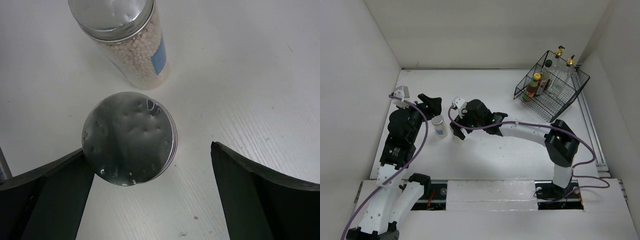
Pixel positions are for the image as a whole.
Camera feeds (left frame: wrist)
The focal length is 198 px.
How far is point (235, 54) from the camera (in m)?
0.263
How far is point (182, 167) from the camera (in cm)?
25.7
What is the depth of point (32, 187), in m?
0.076
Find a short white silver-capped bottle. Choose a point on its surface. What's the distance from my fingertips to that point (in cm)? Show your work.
Where the fingertips would meet: at (153, 146), depth ≈ 14.9 cm
Short white silver-capped bottle: at (129, 137), depth ≈ 11.6 cm
Forward = object depth - fingertip depth = 11.6 - 14.9 = -3.3 cm
Right of the fingertips ≈ -1.3 cm
Down from the fingertips ≈ -1.0 cm
Distance = sqrt(forward^2 + right^2 + down^2) = sqrt((-3.3)^2 + (-1.3)^2 + (-1.0)^2) = 3.7 cm
